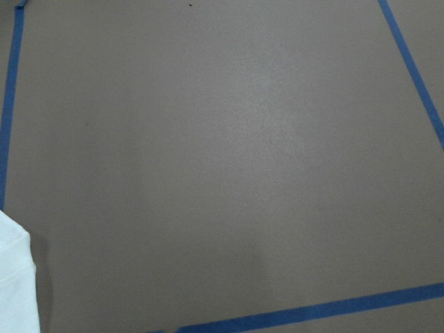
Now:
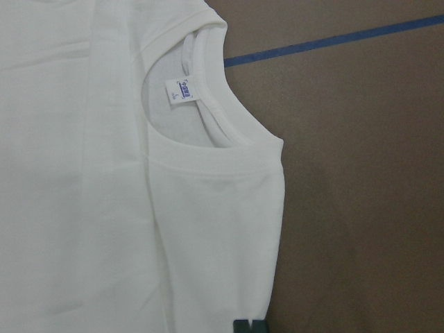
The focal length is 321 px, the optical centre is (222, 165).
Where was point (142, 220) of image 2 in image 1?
out of view
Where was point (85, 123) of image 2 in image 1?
out of view
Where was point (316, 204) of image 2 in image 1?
out of view
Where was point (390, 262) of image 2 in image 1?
out of view
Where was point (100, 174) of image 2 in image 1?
out of view
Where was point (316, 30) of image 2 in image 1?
[322, 283]
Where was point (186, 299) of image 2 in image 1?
out of view
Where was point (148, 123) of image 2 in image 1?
out of view
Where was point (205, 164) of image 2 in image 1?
out of view
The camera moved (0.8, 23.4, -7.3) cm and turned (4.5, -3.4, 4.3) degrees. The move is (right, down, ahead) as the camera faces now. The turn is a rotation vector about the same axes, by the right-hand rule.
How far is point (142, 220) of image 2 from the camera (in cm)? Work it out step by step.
Match in image 1: out of view, so can't triangulate
Depth ≈ 23.2 cm
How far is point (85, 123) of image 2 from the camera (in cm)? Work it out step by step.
Match in image 1: out of view, so can't triangulate
Depth ≈ 27.2 cm
